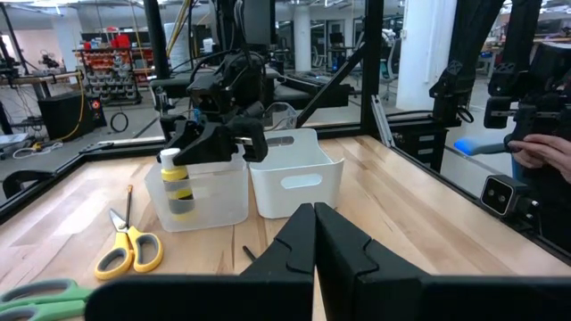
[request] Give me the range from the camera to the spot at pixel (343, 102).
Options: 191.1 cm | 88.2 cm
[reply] 88.2 cm
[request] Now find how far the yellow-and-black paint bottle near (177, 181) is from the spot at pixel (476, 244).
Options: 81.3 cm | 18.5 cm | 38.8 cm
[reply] 38.8 cm
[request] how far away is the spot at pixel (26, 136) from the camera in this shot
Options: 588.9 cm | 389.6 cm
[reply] 389.6 cm
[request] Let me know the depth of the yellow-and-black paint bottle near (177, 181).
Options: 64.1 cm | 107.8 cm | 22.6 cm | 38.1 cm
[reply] 38.1 cm
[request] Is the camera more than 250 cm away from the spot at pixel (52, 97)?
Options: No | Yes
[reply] Yes
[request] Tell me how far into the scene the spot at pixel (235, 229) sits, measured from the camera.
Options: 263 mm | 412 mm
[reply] 412 mm
